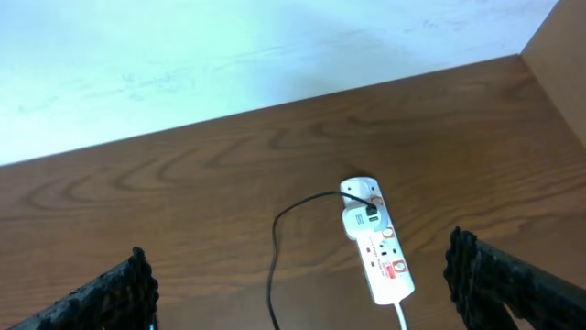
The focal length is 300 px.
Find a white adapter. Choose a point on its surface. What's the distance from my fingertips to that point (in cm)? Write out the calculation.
Where the fingertips would meet: pixel (289, 272), depth ≈ 9.5 cm
White adapter: pixel (373, 234), depth ≈ 48.8 cm
Forward = object depth − fingertip depth = 48.8 − 9.5 = 39.3 cm
Right of the fingertips ≈ 13.6 cm
Down from the fingertips ≈ 8.1 cm
Distance = √(forward² + right² + down²) = √(39.3² + 13.6² + 8.1²) = 42.4 cm
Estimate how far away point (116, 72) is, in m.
0.505
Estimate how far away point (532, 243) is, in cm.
48.2
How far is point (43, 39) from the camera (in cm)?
42.9
